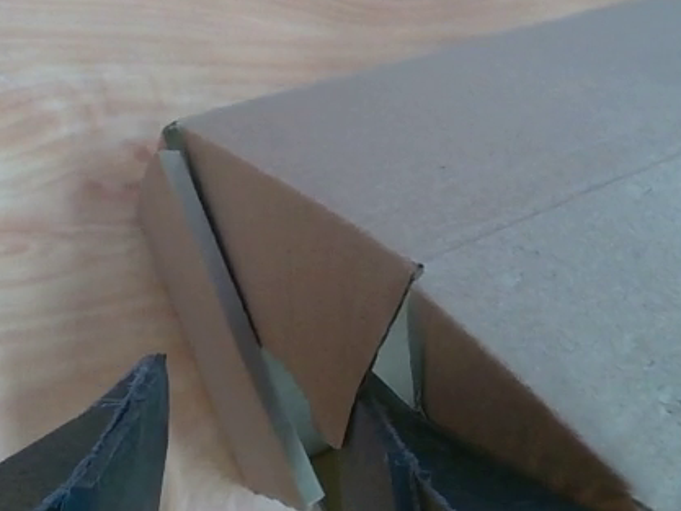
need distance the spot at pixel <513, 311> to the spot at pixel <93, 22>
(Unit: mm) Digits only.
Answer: 173
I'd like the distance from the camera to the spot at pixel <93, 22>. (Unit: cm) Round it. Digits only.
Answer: 22
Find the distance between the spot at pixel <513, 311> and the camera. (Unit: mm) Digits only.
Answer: 104
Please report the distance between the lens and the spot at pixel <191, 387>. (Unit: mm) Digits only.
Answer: 203
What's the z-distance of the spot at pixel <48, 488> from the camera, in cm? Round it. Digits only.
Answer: 8
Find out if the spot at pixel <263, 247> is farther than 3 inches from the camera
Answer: yes
